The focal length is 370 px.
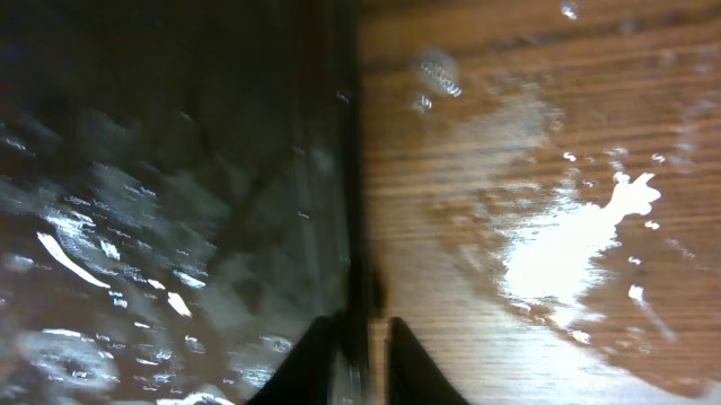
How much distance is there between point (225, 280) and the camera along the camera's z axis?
0.326 ft

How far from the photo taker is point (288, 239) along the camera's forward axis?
0.091m

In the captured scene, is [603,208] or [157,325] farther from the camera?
[157,325]

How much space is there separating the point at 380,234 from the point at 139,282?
7.1cm

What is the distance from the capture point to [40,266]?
10.3 cm

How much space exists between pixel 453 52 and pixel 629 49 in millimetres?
32

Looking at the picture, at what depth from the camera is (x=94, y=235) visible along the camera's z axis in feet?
0.316

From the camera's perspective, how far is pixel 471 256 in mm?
89

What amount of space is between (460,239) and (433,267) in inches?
0.41

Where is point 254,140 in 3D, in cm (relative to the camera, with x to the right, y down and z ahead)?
(-2.3, -1.4, 8.1)

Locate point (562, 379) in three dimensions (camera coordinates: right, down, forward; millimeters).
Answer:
(59, 52, 107)

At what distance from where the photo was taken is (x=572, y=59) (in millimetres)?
68

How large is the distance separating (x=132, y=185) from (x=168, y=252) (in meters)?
0.020

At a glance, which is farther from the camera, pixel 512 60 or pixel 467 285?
pixel 467 285

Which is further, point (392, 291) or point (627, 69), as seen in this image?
point (392, 291)

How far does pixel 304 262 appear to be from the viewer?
0.093m

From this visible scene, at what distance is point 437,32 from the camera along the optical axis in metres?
0.068

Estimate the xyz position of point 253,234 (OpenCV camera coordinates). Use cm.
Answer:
(-2.7, 0.8, 9.2)

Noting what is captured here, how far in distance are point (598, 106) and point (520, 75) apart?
0.055 feet

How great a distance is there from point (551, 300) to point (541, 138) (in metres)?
0.044

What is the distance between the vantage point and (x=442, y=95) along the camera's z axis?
73mm
